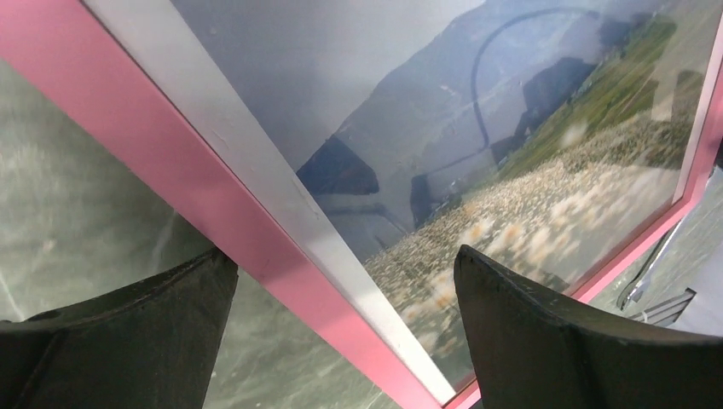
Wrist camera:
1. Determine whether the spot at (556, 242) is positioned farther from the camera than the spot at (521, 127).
yes
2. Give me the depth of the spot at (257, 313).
Around 17.5 centimetres.
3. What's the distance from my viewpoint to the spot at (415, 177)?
Close to 16.8 centimetres.
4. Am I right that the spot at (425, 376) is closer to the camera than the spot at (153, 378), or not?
no
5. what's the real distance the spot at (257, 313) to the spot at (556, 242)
21.0 centimetres
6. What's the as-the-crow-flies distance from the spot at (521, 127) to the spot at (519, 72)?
They're about 2.9 centimetres apart.
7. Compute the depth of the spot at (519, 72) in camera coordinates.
Around 16.7 centimetres.
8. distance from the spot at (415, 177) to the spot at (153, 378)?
Around 12.2 centimetres.
